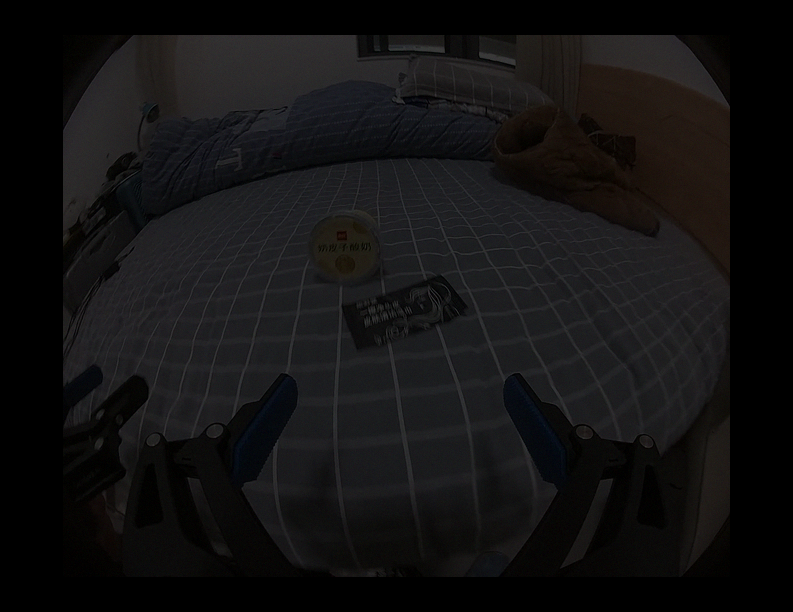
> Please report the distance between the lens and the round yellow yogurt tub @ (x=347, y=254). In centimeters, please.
27.2
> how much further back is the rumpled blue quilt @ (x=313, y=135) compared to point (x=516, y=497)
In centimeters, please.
51.6
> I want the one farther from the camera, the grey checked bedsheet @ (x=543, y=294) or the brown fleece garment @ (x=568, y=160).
brown fleece garment
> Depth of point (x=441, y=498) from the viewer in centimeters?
13.8
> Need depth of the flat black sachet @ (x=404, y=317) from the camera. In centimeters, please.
25.5
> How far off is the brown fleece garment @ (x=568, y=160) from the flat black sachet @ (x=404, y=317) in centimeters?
53.5
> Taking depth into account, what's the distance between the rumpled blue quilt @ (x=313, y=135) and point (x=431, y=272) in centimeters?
69.2
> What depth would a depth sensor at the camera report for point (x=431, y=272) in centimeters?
30.5
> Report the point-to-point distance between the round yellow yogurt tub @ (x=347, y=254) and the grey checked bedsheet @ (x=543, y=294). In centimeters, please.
23.4
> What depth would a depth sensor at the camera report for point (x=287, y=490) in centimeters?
13.4
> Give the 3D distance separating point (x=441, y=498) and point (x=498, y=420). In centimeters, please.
7.6
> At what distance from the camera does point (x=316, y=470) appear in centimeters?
14.6
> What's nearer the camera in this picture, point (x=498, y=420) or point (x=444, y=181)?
point (x=498, y=420)
